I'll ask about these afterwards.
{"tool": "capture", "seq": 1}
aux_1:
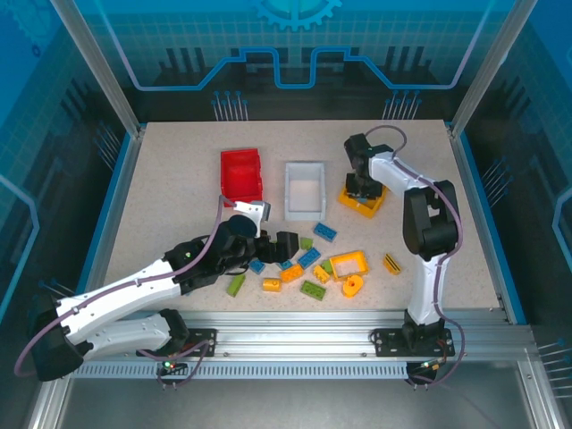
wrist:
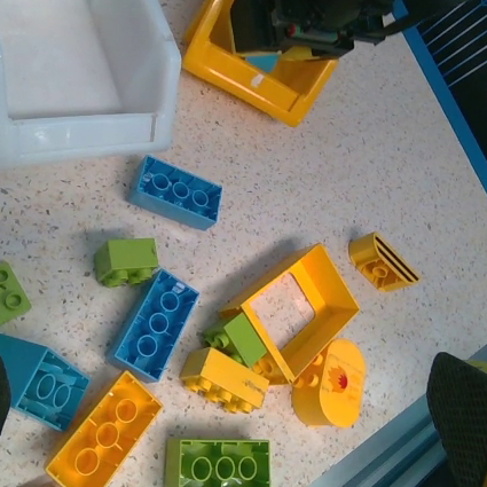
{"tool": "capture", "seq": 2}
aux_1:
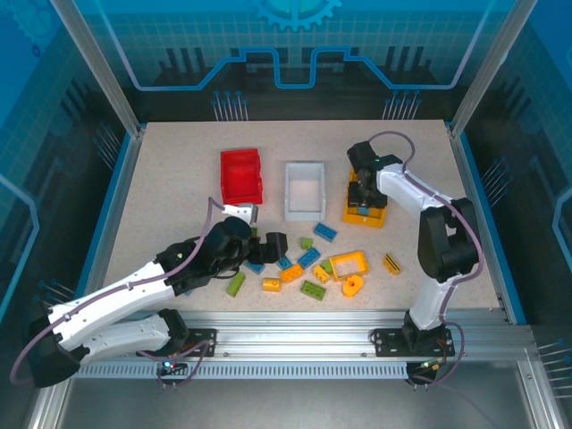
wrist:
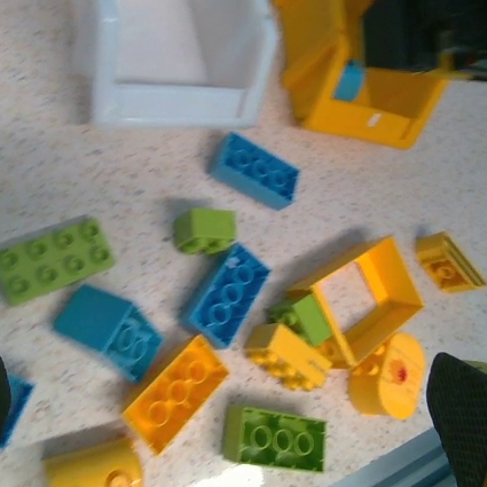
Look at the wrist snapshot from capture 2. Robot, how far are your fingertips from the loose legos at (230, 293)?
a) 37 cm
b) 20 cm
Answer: b
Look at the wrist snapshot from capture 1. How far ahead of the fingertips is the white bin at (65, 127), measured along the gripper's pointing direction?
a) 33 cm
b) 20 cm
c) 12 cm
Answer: b
